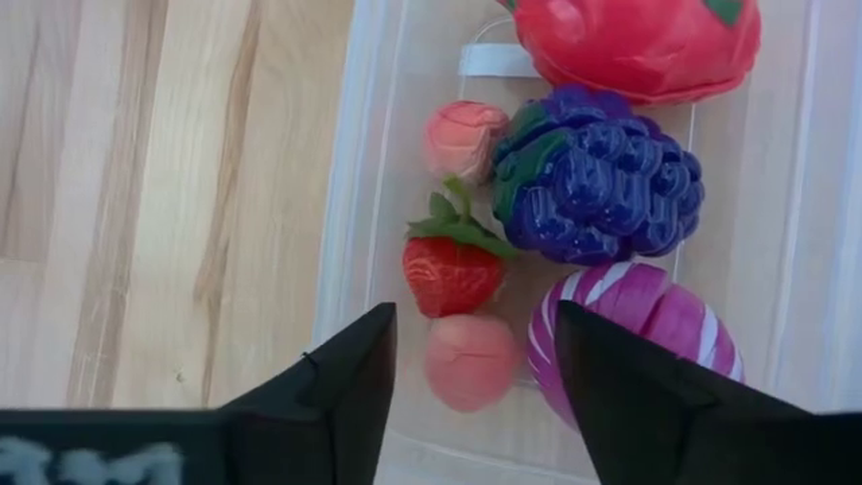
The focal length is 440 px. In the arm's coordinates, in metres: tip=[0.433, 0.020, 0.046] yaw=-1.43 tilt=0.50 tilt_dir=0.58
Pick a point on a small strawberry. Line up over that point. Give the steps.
Small strawberry: at (455, 253)
Spot straight below the gripper: (484, 312)
Offset right in the picture: about -0.008 m
Offset up in the picture: about 0.017 m
Picture right, in the arm's axes = (cos(yaw), sin(yaw)) = (cos(-1.43), sin(-1.43)) = (0.140, -0.990)
Picture up, in the arm's axes = (-sin(yaw), cos(yaw)) = (0.990, 0.140)
Move = offset right * picture right + offset up * picture up = -0.008 * (0.140, -0.990) + 0.017 * (0.990, 0.140) = (0.016, 0.010) m
New position = tip + move = (0.433, 0.020) + (0.016, 0.010) = (0.449, 0.030) m
Length of the move = sqrt(0.016^2 + 0.010^2) = 0.019 m
Lined up already (within 0.02 m)? 0.019 < 0.02, so yes
